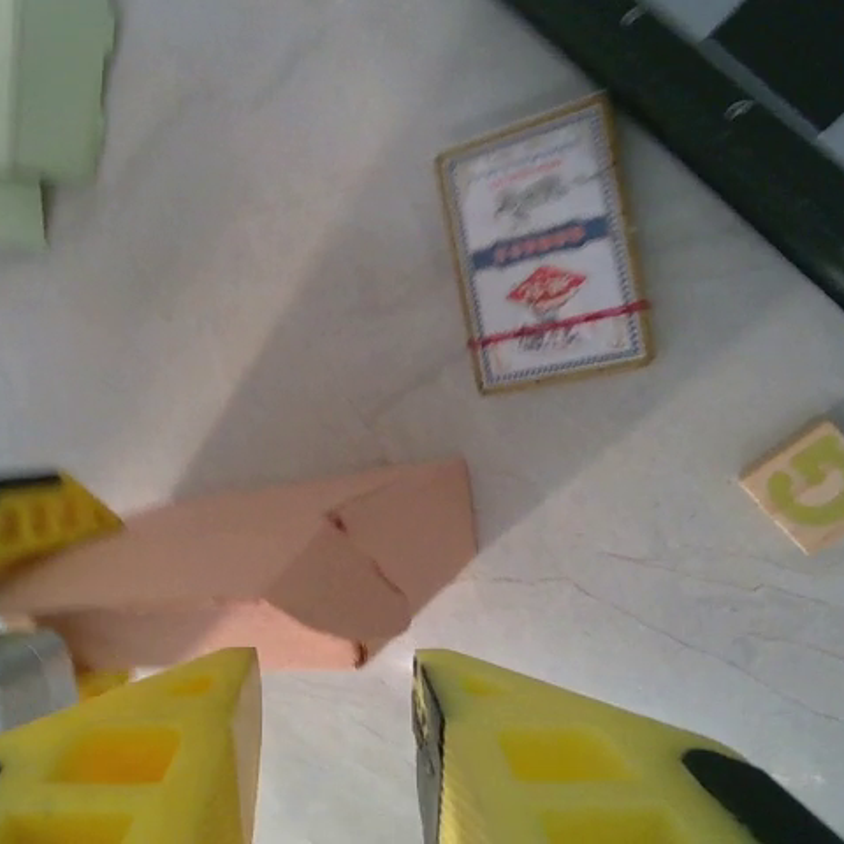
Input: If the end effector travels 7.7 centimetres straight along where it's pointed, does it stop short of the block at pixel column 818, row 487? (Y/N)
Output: Y.
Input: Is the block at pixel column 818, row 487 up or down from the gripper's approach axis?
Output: Down.
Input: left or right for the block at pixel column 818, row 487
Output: Right.
